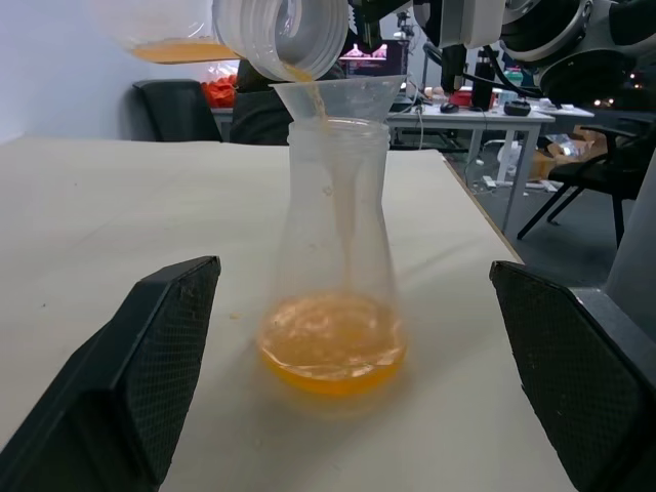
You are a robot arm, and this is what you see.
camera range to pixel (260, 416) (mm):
196
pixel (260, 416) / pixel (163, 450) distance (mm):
137
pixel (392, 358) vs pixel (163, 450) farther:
pixel (392, 358)
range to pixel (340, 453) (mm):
180
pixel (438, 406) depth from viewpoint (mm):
204
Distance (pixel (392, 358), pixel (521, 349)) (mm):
140
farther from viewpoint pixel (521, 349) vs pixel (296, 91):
pixel (296, 91)
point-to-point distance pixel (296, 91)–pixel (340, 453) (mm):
156
